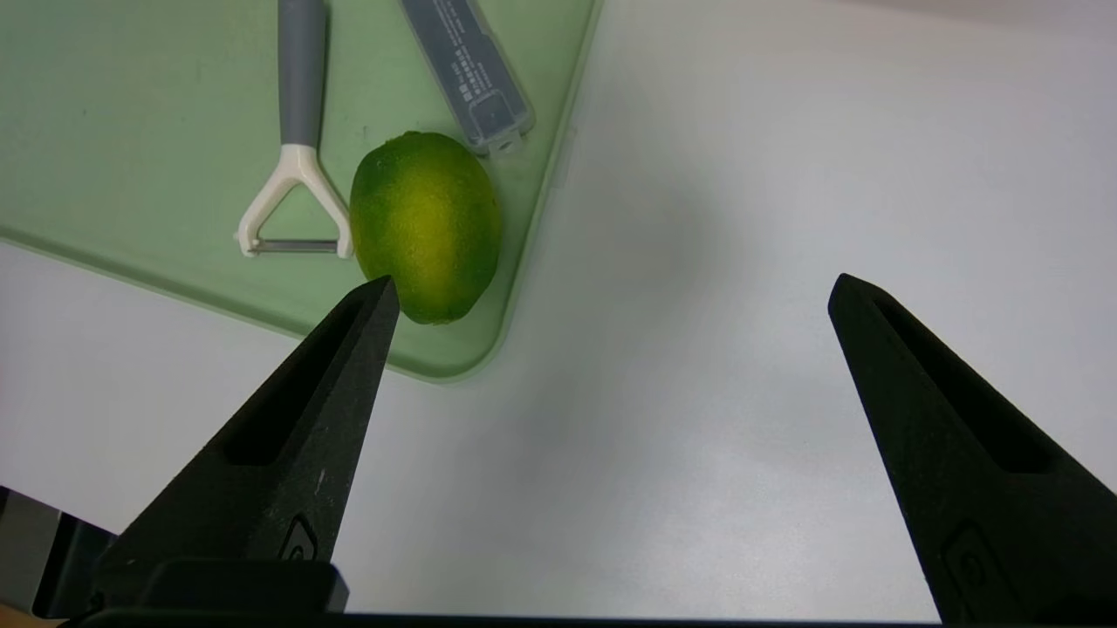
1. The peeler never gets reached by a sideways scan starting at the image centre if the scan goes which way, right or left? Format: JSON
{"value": "right"}
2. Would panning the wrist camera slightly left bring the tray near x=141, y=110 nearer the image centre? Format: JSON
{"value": "yes"}
